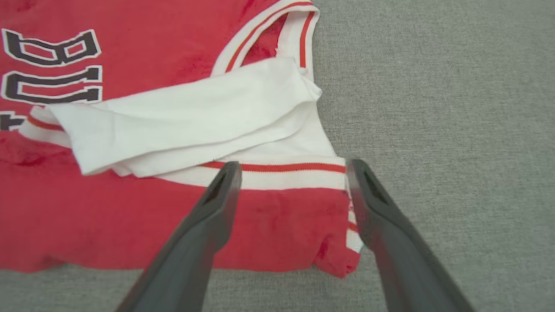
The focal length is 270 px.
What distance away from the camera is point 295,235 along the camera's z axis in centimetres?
12.8

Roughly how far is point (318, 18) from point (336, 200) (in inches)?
5.29

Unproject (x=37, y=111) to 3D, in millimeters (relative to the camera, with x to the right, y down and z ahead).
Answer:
(-112, -21, 125)

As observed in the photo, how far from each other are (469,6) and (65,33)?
29.9 centimetres

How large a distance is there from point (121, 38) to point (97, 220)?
126 mm

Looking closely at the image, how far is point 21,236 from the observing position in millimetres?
129

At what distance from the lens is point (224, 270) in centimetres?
13.3

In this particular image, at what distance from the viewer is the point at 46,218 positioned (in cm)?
13.1

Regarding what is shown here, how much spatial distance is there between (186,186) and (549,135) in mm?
215

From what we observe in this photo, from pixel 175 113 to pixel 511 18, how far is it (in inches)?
10.01

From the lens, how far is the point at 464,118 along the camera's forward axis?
160 mm

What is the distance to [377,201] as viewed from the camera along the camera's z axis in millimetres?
83

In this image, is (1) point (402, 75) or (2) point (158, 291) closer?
(2) point (158, 291)

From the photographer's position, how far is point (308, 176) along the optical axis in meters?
0.129

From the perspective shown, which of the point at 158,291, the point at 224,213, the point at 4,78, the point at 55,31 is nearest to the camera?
the point at 158,291

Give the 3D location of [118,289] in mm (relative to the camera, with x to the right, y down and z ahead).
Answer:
(-75, 63, 131)

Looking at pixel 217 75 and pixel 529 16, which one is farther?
pixel 529 16

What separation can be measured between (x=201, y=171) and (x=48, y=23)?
17.3 cm

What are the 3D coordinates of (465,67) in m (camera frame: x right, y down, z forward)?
(0.126, -0.059, 0.175)

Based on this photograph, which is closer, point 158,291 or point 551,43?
point 158,291

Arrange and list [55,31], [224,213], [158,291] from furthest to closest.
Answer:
[55,31]
[224,213]
[158,291]

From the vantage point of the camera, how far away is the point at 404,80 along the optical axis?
171 millimetres

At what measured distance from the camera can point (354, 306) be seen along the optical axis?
0.418 ft
